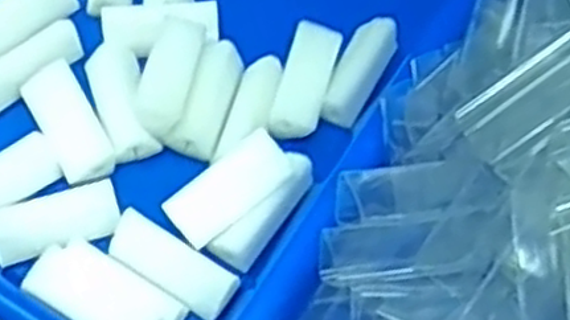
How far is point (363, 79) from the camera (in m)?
0.345
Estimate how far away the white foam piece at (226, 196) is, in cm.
31.4
